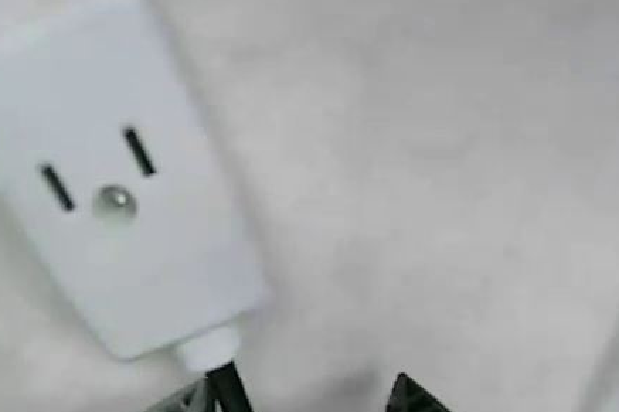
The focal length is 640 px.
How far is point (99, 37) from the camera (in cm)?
9.2
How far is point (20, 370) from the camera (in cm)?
12.2
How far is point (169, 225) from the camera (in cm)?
10.7
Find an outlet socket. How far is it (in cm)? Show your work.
Pixel: (105, 180)
Opposite edges: (36, 26), (178, 341)
Size in the image = sqrt((178 - 36)**2 + (341 - 26)**2) = 346 px
Real size ~ 5.6 cm
Depth = focal length * real size / size in the image = 640 * 5.6 / 346 = 10.4 cm
